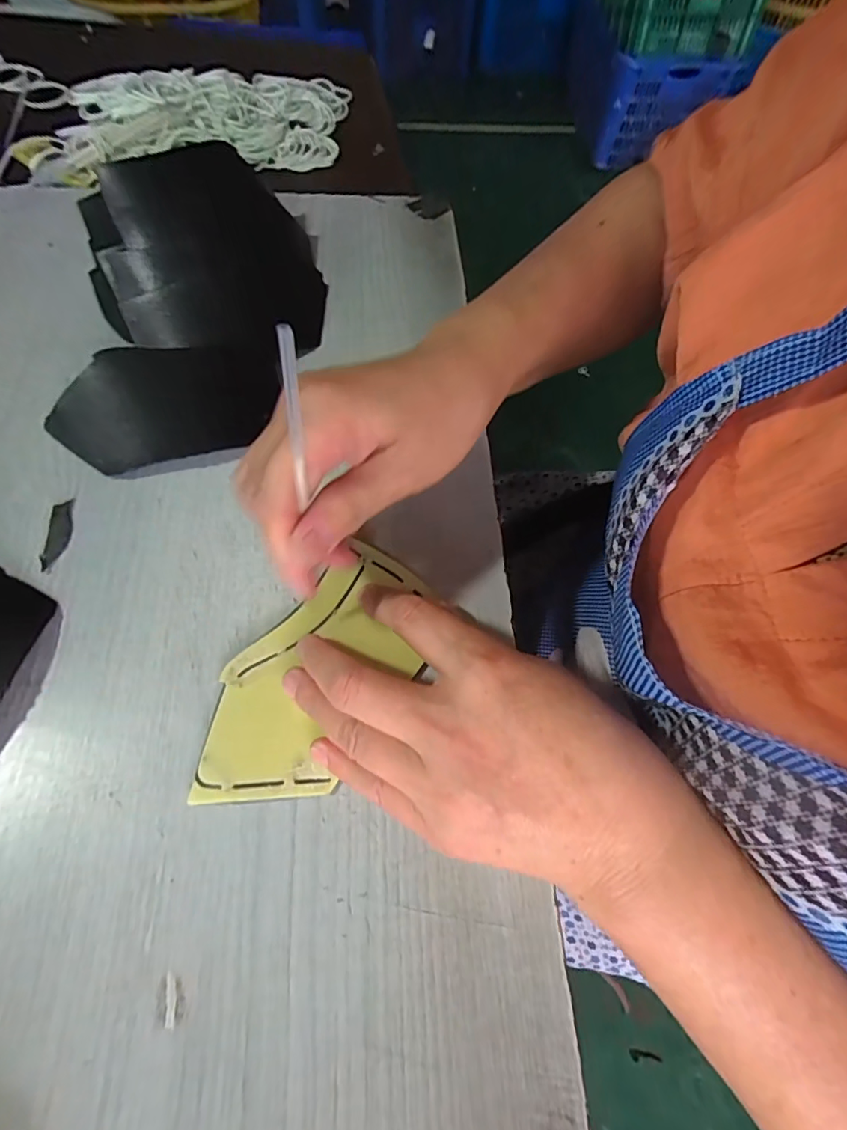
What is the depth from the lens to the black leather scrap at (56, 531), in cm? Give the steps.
Opposite edges: (66, 500), (48, 571)
Real size parallel to the image plane ≈ 3.9 cm
Size in pixels = √((66 − 48)² + (571 − 500)²) = 73 px
Focal length ≈ 500 px
Depth = focal length × real size ÷ size in pixels = 500 × 3.9 ÷ 73 = 26.7 cm
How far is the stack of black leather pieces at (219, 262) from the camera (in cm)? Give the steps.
Opposite edges: (90, 245), (310, 245)
Real size parallel to the image plane ≈ 14.3 cm
Size in pixels = 310 − 90 = 220 px
Depth = focal length × real size ÷ size in pixels = 500 × 14.3 ÷ 220 = 32.5 cm
